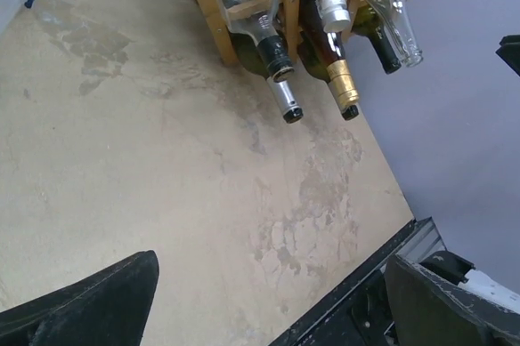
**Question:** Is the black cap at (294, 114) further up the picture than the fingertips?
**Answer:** yes

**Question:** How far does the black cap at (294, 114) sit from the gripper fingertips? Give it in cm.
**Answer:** roughly 41.4 cm

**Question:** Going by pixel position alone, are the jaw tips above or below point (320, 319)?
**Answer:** above

